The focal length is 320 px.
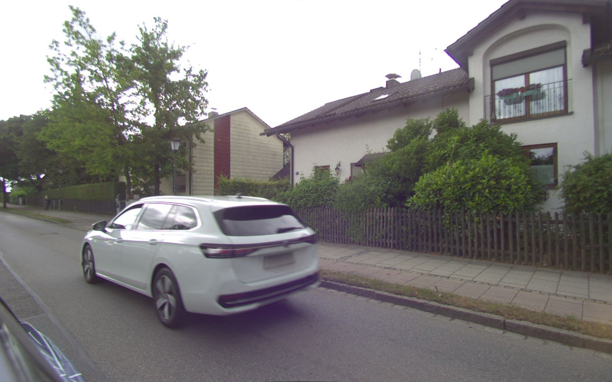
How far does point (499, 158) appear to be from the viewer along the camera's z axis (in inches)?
270

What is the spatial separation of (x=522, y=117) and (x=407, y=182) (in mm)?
4356

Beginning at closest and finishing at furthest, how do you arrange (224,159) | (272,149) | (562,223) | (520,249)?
(562,223), (520,249), (224,159), (272,149)

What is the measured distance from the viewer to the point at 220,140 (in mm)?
25379

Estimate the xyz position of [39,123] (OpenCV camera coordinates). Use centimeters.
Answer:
(-3093, -763, 3749)

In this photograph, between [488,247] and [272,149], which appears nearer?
[488,247]

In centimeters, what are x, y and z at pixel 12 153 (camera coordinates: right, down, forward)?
(-3458, -424, 3804)

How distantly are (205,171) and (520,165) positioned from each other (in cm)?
2130

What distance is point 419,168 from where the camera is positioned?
8335mm

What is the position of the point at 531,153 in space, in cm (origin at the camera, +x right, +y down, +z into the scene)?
(681, -104, 942)

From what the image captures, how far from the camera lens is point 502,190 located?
6408 millimetres

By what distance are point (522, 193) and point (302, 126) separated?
9.91 metres

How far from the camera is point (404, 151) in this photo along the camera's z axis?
863cm

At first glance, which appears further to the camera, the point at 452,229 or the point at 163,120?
the point at 163,120

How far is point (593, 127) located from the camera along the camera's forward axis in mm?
8392

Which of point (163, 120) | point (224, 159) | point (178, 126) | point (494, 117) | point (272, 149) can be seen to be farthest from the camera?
point (272, 149)

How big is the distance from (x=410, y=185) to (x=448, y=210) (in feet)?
5.67

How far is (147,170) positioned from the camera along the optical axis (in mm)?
20716

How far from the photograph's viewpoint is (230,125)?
2601 cm

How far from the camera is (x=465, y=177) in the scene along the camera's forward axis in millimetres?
6762

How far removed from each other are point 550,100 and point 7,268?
47.5 feet

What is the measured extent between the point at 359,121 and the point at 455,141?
6.55 metres

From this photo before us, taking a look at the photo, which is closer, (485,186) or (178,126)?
(485,186)
